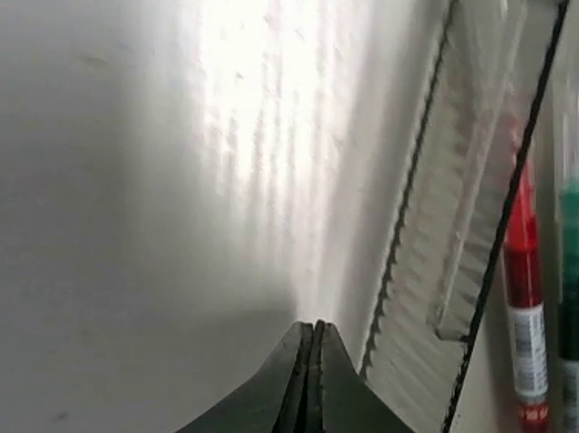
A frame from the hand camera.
Prompt: What distance separates the spot at column 315, row 228 from the camera (millimeters)? Format: JSON
Response: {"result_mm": 166}

Prompt: What distance separates the spot at column 357, row 254 from the camera (millimeters)? Format: JSON
Response: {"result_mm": 170}

Prompt: What distance separates the spot at column 332, row 301 from the camera (millimeters)? Format: JSON
Response: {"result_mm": 171}

Prompt: What distance separates the spot at column 88, row 314 from the camera (millimeters)? Format: JSON
Response: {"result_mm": 156}

Prompt: What distance separates the spot at column 241, row 264 from the camera (millimeters)? Format: JSON
Response: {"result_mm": 163}

Prompt: What distance separates the spot at column 240, row 320 from the camera (millimeters)? Format: JSON
Response: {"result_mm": 166}

